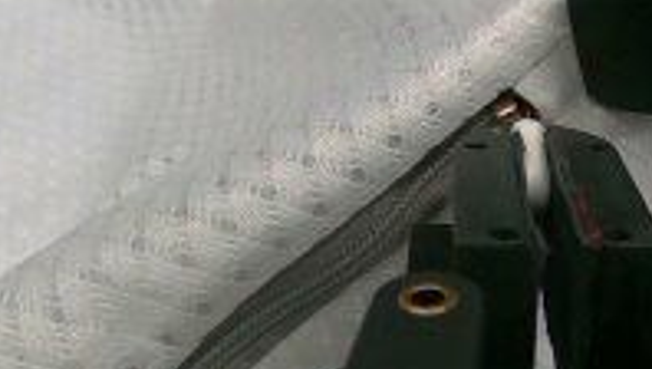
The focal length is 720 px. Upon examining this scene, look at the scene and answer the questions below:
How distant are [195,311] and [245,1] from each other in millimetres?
189

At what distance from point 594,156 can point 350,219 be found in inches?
1.40

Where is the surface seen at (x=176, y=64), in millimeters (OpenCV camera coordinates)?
(-48, -40, 248)

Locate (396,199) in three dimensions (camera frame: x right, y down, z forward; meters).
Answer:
(0.011, 0.002, 0.107)

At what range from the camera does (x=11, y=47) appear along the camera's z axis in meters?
0.26

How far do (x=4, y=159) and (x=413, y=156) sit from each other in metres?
0.15

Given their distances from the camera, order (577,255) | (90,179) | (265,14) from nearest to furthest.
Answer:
(577,255) < (90,179) < (265,14)

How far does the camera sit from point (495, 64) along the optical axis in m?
0.10

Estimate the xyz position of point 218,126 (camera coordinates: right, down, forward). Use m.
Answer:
(-0.030, -0.017, 0.220)

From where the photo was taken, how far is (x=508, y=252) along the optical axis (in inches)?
2.85

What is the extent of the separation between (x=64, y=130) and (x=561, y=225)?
0.18 m

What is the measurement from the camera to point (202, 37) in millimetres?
257

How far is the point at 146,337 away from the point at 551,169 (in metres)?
0.06

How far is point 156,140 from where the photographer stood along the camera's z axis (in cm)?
22.2

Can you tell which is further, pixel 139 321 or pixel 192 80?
pixel 192 80

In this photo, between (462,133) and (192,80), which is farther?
(192,80)

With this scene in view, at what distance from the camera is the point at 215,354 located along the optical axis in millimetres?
104

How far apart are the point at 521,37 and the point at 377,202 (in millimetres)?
33

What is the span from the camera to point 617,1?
106 millimetres

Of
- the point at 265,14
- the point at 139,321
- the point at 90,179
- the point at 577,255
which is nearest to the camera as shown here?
the point at 577,255

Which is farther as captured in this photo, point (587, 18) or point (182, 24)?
point (182, 24)

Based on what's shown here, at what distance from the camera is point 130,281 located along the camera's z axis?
0.10 meters

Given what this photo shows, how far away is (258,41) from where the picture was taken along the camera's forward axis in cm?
24.5
